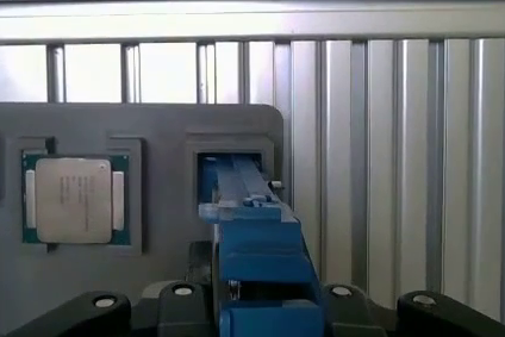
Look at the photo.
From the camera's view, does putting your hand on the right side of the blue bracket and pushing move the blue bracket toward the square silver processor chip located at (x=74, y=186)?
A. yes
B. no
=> A.
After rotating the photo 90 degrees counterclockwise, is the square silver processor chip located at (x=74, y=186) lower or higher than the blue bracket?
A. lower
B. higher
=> A.
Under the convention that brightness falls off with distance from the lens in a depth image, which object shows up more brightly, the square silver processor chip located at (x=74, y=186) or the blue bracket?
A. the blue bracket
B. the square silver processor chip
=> A.
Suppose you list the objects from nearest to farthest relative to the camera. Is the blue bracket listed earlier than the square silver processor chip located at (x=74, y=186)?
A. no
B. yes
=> B.
